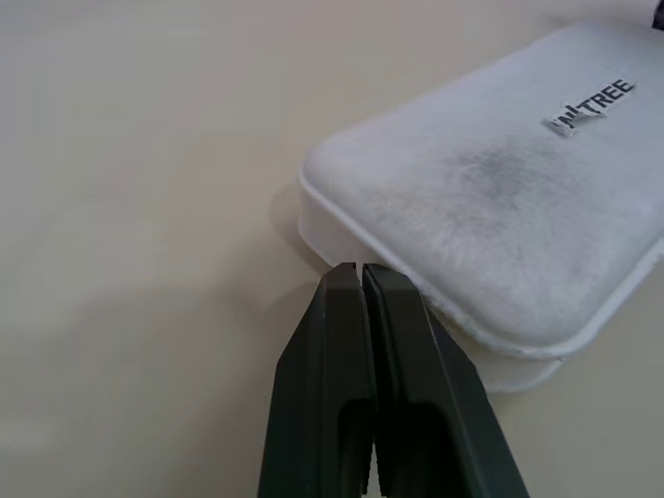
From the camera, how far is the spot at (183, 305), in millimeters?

Depth: 115 mm.

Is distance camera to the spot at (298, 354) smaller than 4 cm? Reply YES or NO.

NO

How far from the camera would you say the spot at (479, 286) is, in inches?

Roughly 3 in from the viewpoint.

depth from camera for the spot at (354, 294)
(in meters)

Looks like 0.08 m.

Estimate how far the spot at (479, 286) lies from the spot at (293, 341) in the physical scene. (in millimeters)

They're about 42 mm apart.

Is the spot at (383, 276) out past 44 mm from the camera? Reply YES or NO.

YES

